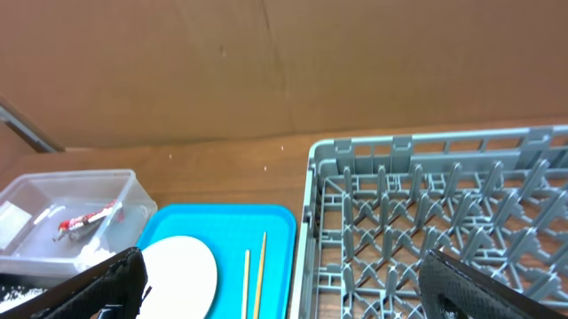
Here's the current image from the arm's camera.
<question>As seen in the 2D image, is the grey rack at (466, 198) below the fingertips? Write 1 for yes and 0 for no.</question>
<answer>0</answer>
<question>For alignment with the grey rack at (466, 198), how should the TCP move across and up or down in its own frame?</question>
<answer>right by 24.6 centimeters and down by 13.7 centimeters</answer>
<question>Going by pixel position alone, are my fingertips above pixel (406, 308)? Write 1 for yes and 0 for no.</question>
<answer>1</answer>
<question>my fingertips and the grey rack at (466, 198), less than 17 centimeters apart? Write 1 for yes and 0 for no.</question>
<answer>0</answer>
